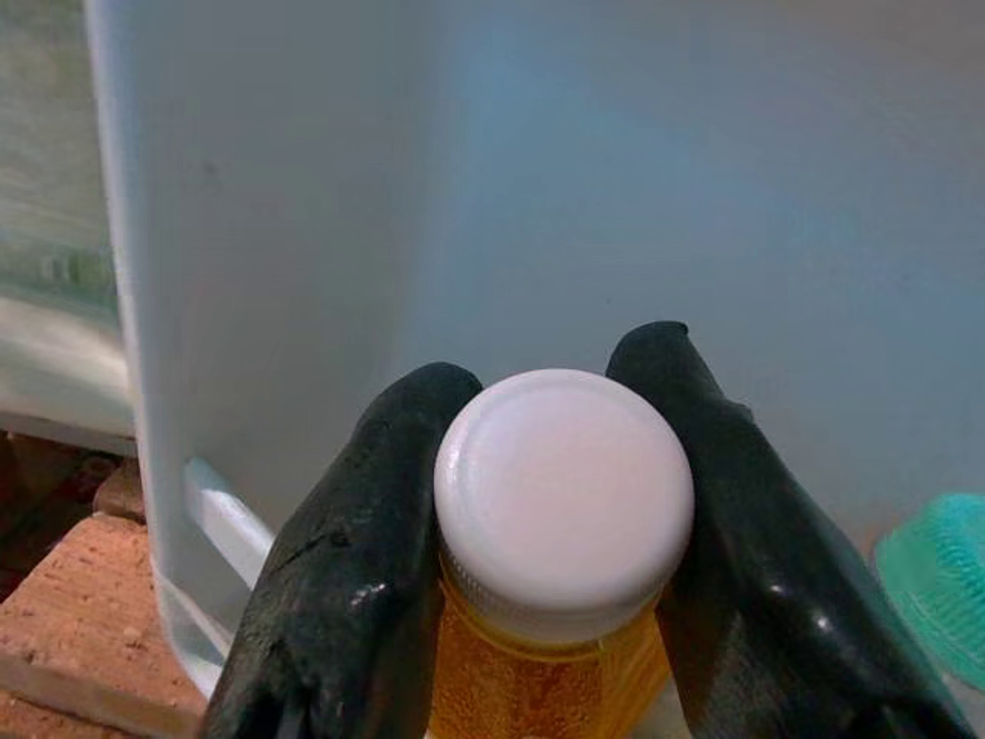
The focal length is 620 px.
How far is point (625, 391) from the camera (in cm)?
7.2
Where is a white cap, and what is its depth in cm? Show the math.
Position in the image: (565, 496)
Endpoints: (541, 371), (591, 639)
Span in the image = √((591 - 541)² + (639 - 371)²) = 273 px
Physical span ≈ 3.0 cm
Distance = focal length · physical span / span in the image = 620 · 3.0 / 273 = 6.8 cm
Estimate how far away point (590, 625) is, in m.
0.064
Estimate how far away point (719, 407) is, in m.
0.074
